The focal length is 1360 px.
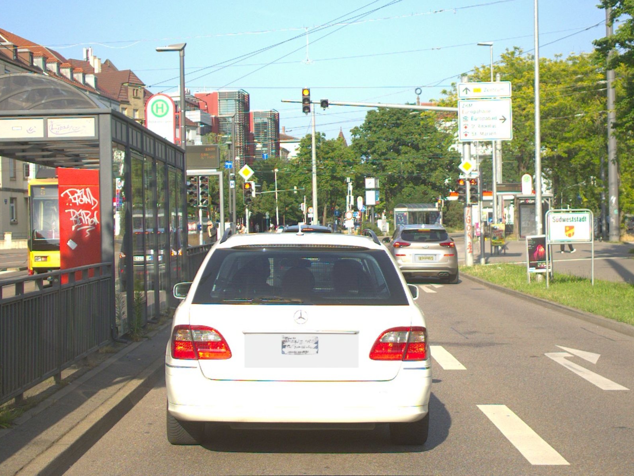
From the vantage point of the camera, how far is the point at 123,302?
14724 mm

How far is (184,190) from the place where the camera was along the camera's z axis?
69.8 feet

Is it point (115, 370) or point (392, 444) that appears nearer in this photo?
point (392, 444)

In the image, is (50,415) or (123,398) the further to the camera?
(123,398)

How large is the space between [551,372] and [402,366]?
683 cm

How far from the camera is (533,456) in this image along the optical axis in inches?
364

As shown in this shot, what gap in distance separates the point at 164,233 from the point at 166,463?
10085mm

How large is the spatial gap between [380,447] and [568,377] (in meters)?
5.15

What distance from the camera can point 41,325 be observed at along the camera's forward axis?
10.5 meters

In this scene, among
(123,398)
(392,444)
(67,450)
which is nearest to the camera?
(67,450)

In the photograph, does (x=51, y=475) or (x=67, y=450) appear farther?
(x=67, y=450)

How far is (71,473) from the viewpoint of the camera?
8.29 m

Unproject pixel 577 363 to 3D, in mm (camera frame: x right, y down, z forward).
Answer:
(2993, 1435, 15620)

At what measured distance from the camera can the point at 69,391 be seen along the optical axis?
37.3 ft

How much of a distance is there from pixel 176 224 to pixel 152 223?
9.55 feet

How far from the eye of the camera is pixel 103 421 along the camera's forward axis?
9.88 meters

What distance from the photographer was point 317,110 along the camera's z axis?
4512 centimetres

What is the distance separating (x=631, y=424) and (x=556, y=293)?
1701cm

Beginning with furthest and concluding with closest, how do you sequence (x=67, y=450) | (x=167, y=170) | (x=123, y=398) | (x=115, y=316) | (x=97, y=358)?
(x=167, y=170), (x=115, y=316), (x=97, y=358), (x=123, y=398), (x=67, y=450)

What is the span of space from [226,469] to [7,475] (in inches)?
60.0

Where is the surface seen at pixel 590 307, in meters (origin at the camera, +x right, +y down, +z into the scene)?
(4.82, 1.21, 23.96)

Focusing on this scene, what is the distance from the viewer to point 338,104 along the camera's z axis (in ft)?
148

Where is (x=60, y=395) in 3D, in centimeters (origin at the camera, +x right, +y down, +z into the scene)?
(-209, 128, 1108)
